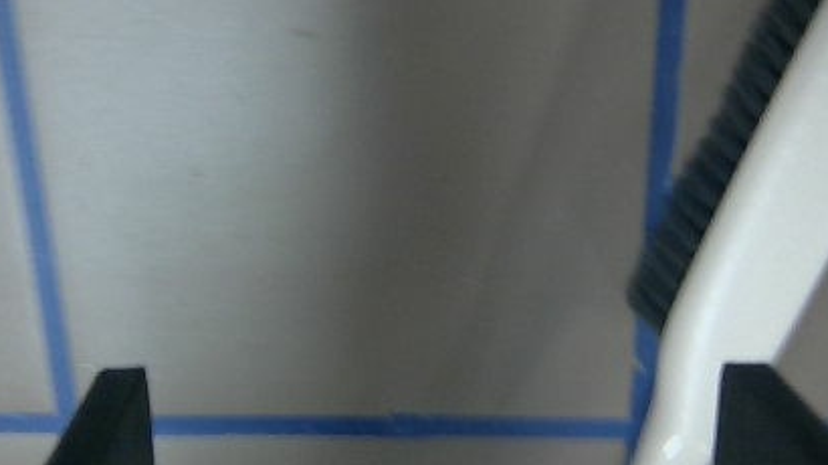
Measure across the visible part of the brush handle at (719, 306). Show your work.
Physical span ≈ 3.8 cm
Edge pixels: (682, 288), (787, 340)
Apparent span = sqrt((787 - 682)^2 + (340 - 288)^2) = 117 px
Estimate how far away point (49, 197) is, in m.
0.37
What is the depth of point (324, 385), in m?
0.39
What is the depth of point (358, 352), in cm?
38.4
